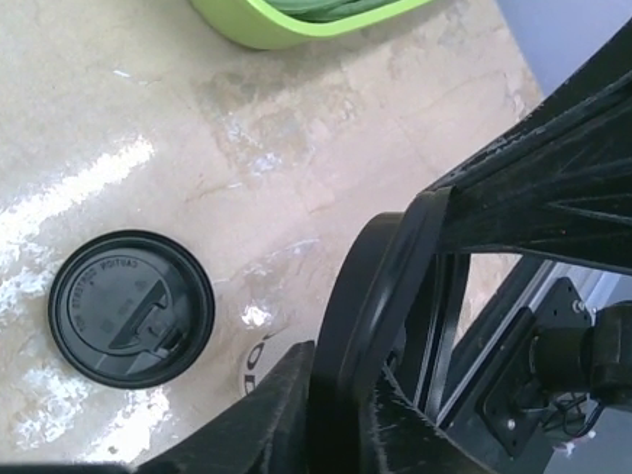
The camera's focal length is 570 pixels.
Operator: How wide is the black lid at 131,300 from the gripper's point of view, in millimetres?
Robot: About 91 millimetres
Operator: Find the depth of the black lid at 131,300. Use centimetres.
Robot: About 33.6 centimetres
